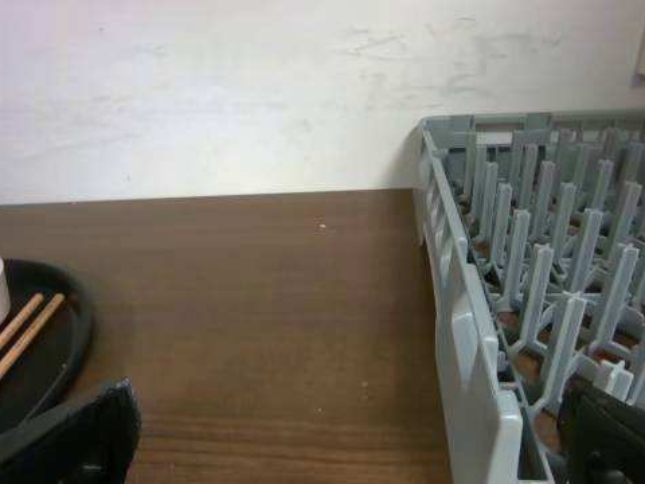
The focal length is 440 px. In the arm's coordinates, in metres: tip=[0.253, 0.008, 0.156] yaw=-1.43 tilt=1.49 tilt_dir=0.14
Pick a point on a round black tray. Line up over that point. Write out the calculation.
Round black tray: at (38, 381)
Spot straight below the gripper: below the picture
Error right in the picture: about -0.245 m
Error up in the picture: about 0.169 m
Picture right, in the arm's axes = (cos(yaw), sin(yaw)) = (cos(-1.43), sin(-1.43)) = (0.140, -0.990)
Picture up, in the arm's axes = (-sin(yaw), cos(yaw)) = (0.990, 0.140)
Move = error right * picture right + error up * picture up = -0.245 * (0.140, -0.990) + 0.169 * (0.990, 0.140) = (0.133, 0.266) m
New position = tip + move = (0.253, 0.008) + (0.133, 0.266) = (0.386, 0.274) m
Distance to move = sqrt(0.133^2 + 0.266^2) = 0.297 m
Lined up before moving (within 0.02 m)? 0.297 >= 0.02, so no
